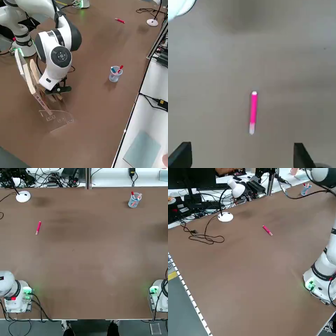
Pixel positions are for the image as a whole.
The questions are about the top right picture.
Sideways adjustment for the pink pen near (253, 113)?
Answer:
0.3 centimeters right.
Teleop check — nudging the hand 80 centimeters forward, would it still be short of the pink pen near (253, 113)?
[a] No [b] Yes
Answer:
a
